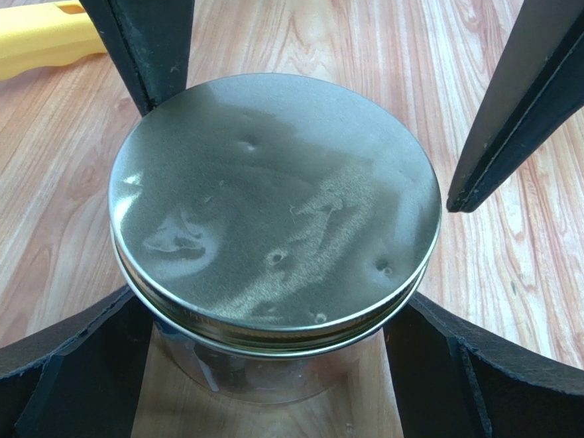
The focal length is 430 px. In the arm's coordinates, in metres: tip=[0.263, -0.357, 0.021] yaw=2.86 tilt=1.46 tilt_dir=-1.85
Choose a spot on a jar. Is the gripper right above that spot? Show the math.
Jar: at (270, 370)
Spot straight below the gripper: (269, 292)
Gap right in the image ~ 0.001 m
Gap up in the image ~ -0.034 m
Image right, in the arm's axes = (cos(yaw), sin(yaw)) = (cos(2.86), sin(2.86)) = (-0.961, 0.278)
Image up, in the arm's axes = (-sin(yaw), cos(yaw)) = (-0.278, -0.961)
Move = gap right * image right + gap up * image up = 0.001 * (-0.961, 0.278) + (-0.034) * (-0.278, -0.961) = (0.008, 0.033) m
Goal = tip + move = (0.263, -0.357) + (0.008, 0.033) = (0.271, -0.324) m
Distance to move = sqrt(0.008**2 + 0.033**2) = 0.034 m
Lined up (within 0.02 m)? 0.034 >= 0.02, so no
